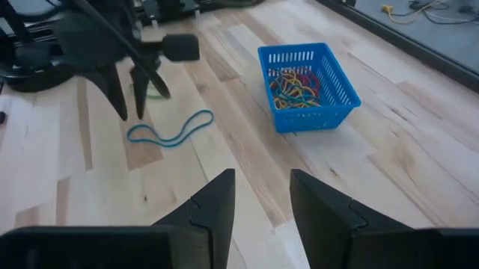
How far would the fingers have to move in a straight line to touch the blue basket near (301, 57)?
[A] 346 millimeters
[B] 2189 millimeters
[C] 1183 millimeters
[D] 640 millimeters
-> [A] 346 millimeters
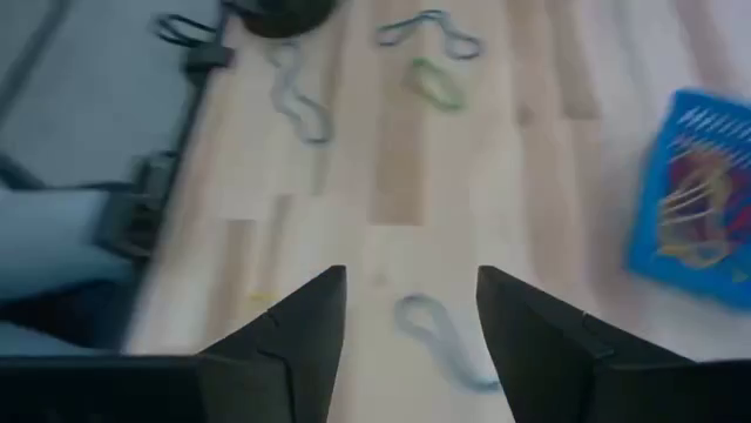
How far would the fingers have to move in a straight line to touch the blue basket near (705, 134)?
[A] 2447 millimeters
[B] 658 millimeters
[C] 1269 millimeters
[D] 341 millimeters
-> [D] 341 millimeters
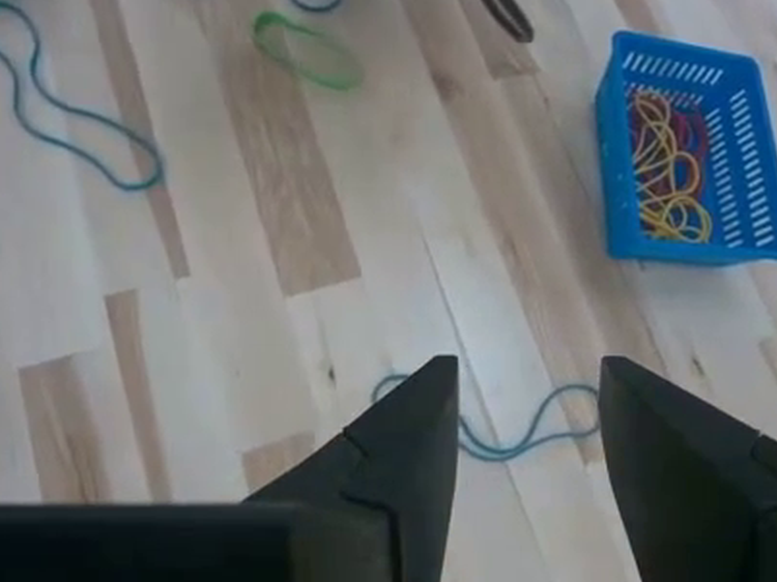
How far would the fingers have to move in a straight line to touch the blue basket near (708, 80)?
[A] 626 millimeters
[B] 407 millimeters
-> [B] 407 millimeters
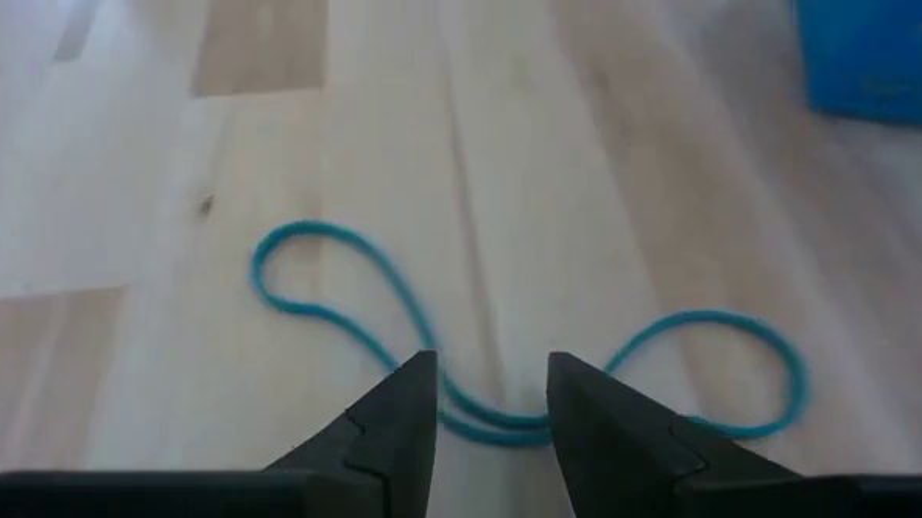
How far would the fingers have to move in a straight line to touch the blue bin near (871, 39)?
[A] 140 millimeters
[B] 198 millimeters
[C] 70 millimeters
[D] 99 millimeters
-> [A] 140 millimeters
